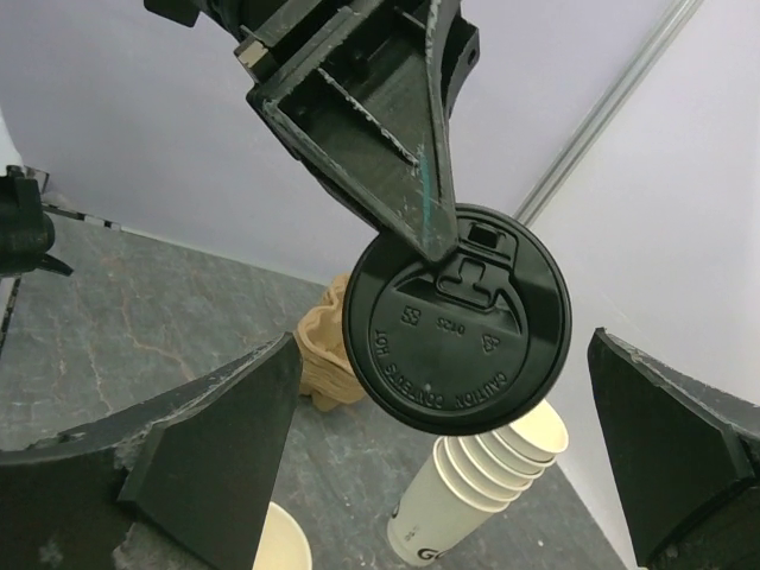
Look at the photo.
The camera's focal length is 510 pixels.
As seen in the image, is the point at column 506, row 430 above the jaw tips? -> no
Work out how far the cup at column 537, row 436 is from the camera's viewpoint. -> 42.9 centimetres
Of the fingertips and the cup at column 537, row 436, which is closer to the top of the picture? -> the fingertips
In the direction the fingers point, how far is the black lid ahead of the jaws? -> 2.7 centimetres
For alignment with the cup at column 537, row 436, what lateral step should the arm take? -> right 7.6 centimetres
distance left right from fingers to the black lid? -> right 0.4 centimetres
